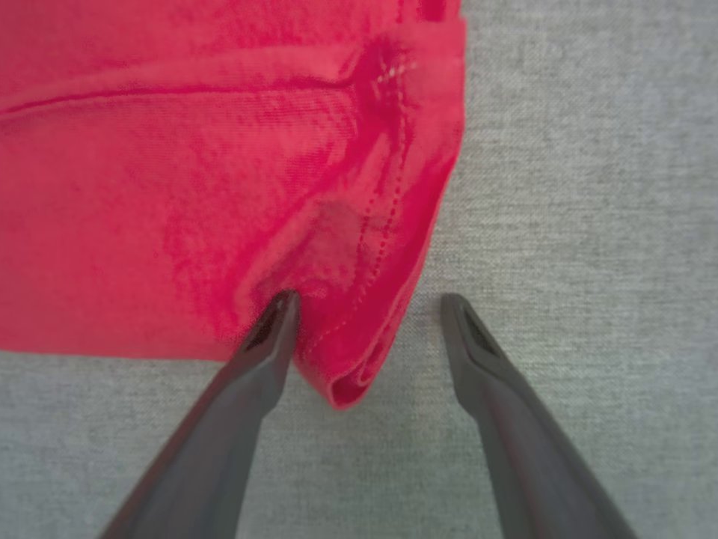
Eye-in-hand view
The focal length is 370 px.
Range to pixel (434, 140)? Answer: roughly 8.3 centimetres
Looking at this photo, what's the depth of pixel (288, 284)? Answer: roughly 9.7 centimetres
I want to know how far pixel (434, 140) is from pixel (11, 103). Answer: roughly 11.3 centimetres
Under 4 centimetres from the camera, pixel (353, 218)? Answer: no
